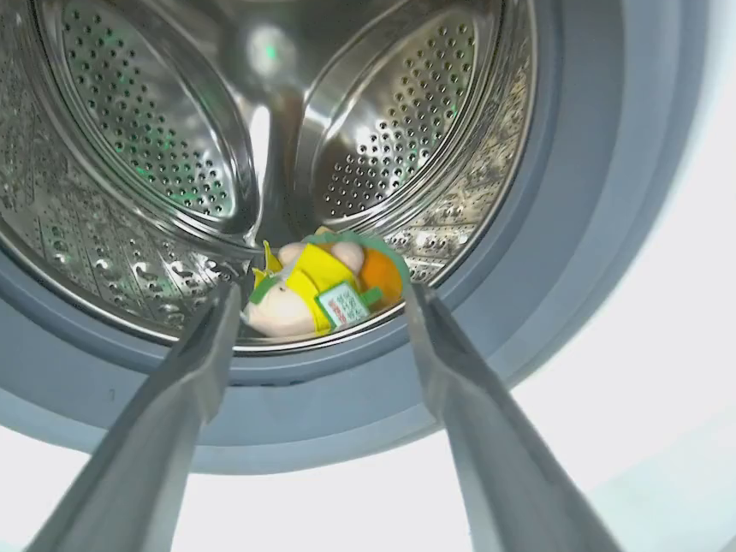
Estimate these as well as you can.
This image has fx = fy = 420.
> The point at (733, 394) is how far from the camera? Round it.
Looks like 8 in.
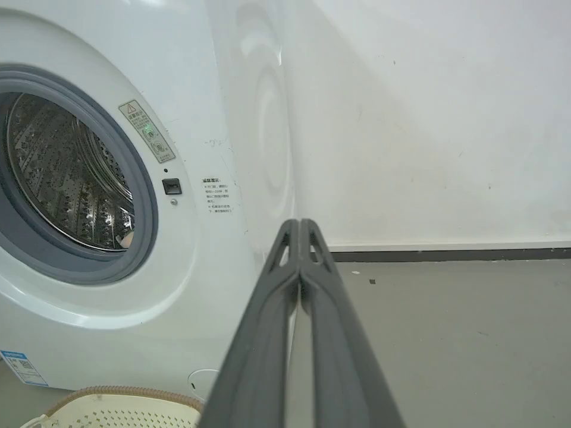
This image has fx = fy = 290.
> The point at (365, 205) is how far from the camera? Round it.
Looks like 35 in.
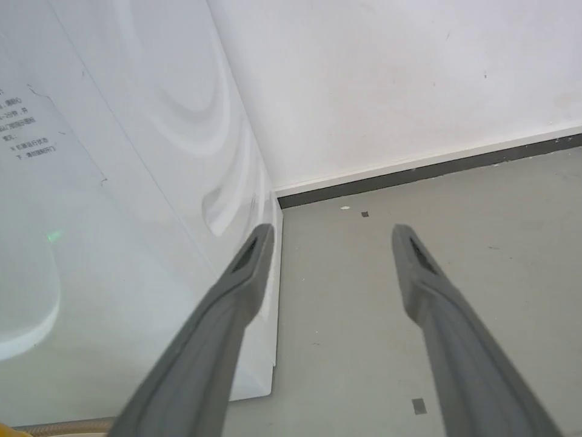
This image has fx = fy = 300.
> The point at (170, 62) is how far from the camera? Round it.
Looks like 15 in.
